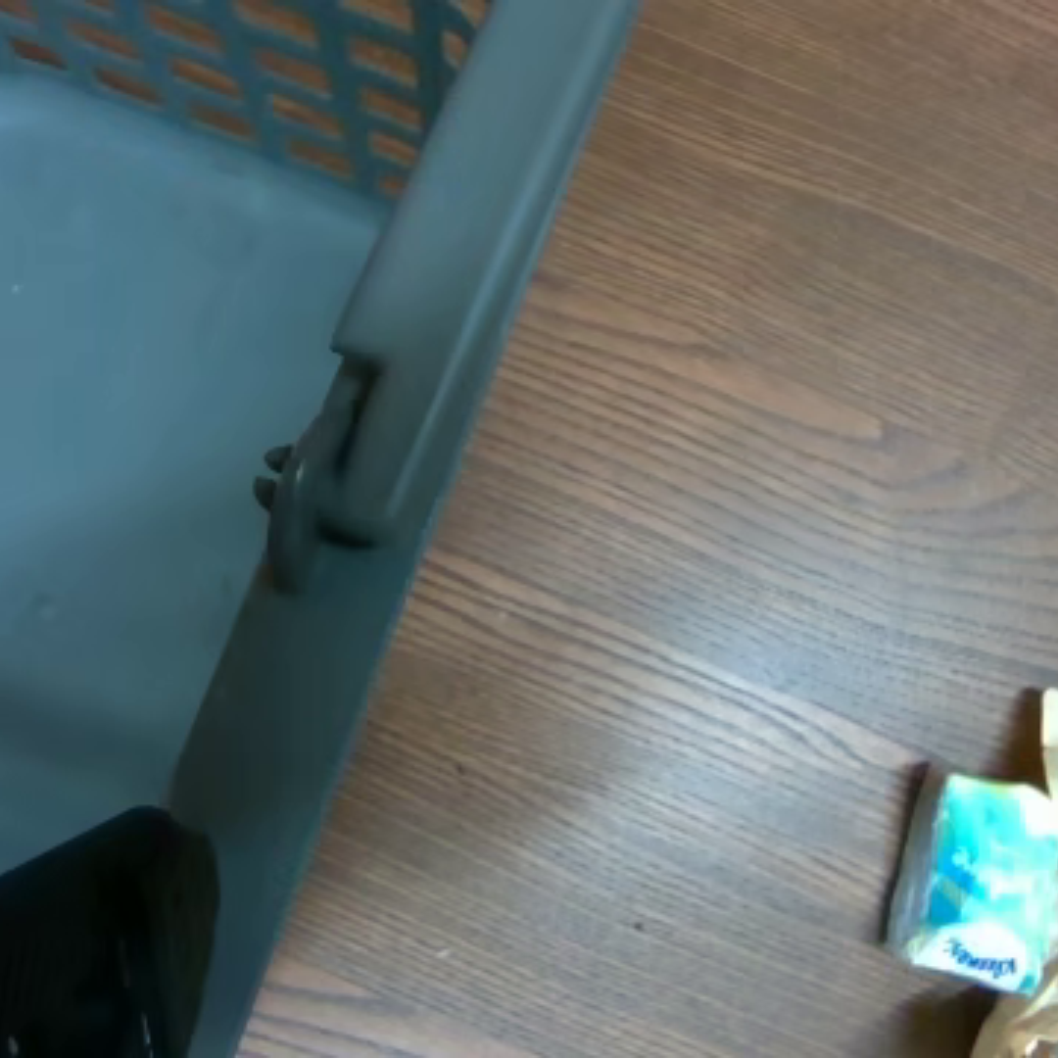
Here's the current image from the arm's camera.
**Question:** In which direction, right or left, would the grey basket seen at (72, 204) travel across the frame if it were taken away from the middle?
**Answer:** left

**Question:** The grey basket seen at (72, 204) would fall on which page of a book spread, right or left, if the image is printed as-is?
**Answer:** left

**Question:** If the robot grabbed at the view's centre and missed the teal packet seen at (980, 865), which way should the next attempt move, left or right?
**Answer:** right

